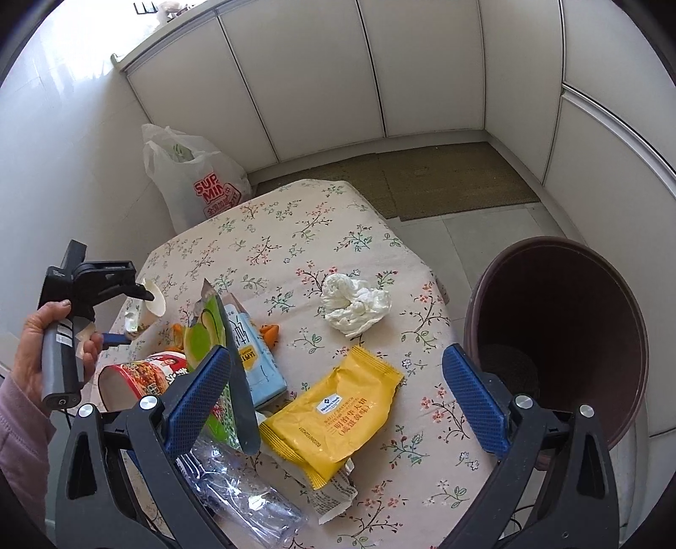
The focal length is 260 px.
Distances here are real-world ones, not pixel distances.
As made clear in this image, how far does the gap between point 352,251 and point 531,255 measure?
22.7cm

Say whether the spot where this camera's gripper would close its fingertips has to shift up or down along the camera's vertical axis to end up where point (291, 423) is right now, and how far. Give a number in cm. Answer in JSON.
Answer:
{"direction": "down", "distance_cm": 8.4}

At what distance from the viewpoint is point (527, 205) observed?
0.632 metres

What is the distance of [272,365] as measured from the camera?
0.763 ft

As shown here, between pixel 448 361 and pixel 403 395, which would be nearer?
pixel 448 361

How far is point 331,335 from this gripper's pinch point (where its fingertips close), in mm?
147

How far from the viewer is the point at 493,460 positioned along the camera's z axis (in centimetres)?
15.9

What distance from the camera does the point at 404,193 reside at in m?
0.765

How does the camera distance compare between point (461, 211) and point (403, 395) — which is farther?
point (461, 211)

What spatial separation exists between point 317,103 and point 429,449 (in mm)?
913

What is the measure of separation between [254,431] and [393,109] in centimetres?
93.6

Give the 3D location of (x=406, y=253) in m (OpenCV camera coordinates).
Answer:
(0.085, -0.029, 0.319)

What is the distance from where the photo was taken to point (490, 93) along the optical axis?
2.059 feet

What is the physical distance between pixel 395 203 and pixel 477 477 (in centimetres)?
71.4

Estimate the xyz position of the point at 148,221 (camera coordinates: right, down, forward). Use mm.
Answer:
(-626, -180, 680)

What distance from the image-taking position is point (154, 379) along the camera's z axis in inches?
7.73

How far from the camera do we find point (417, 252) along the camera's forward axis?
627 millimetres

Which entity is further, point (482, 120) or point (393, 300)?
point (482, 120)

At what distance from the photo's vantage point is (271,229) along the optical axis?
400 mm

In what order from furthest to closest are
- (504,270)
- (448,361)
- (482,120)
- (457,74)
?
(482,120) > (457,74) > (504,270) > (448,361)

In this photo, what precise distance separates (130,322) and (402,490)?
0.380 m

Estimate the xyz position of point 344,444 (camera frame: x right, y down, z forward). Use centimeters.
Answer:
(0.5, 12.7, 16.8)

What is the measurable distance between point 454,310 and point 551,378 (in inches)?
10.33

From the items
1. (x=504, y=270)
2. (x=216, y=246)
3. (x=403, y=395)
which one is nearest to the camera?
(x=403, y=395)

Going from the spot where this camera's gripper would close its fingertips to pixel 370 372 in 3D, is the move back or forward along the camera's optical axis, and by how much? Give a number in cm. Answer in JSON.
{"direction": "forward", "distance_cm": 9.9}

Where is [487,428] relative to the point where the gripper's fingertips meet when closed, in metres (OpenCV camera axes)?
(0.047, 0.013, -0.066)

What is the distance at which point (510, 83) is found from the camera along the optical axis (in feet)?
1.610
